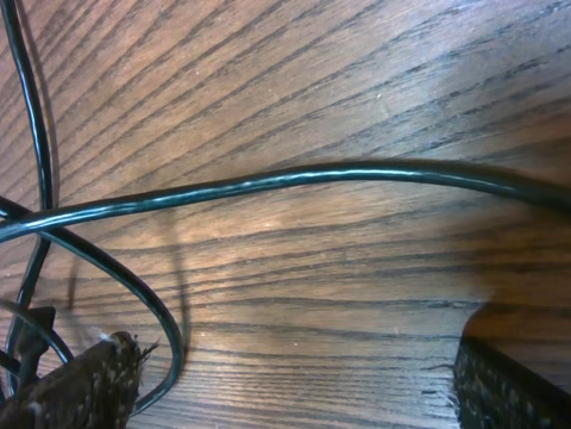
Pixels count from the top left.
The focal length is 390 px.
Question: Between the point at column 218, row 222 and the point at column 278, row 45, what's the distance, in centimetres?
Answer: Just about 5.8 cm.

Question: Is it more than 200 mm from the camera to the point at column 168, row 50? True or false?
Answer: false

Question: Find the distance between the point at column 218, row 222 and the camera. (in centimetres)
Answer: It's roughly 12.8 cm from the lens.

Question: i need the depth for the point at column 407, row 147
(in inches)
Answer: Around 3.6 in.

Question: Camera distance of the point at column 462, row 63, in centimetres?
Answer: Roughly 8.0 cm.

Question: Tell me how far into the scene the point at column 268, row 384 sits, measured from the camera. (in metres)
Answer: That's 0.134 m.

